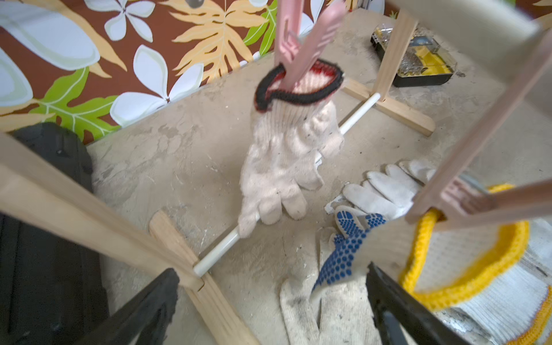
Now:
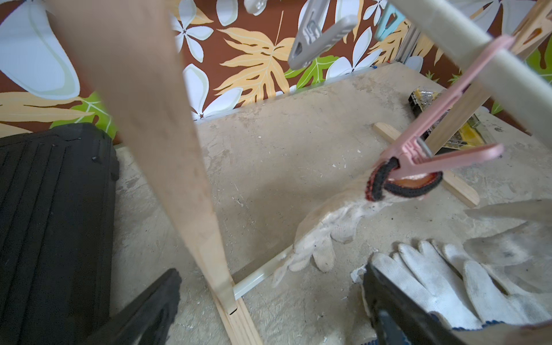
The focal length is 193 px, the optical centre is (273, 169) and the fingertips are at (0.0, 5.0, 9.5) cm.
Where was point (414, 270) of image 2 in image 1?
[382, 191]
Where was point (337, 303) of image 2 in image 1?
[314, 234]
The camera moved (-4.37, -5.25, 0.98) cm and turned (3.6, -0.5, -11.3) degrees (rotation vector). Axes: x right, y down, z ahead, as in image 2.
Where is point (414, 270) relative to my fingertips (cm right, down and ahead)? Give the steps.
In image 1: (382, 191)
Lens distortion: small, but non-square pixels can throw off triangulation
Depth by eye: about 26.3 cm
Right of the camera: about 19.1 cm
Down from the camera: about 12.9 cm
From the fingertips = (right, down, depth) - fingertips = (19.1, 12.9, 26.3) - (0.0, 5.0, 9.5) = (19.1, 7.9, 16.8) cm
Between the fingers? no
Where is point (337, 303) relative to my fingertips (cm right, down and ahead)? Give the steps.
In image 1: (314, 234)
Lens distortion: small, but non-square pixels can throw off triangulation
Depth by eye: about 24.8 cm
Right of the camera: about 8.2 cm
Down from the camera: about 16.2 cm
From the fingertips = (right, down, depth) - fingertips = (8.2, 16.2, 24.8) - (0.0, 5.0, 9.5) = (8.2, 11.2, 15.3) cm
Between the fingers? no
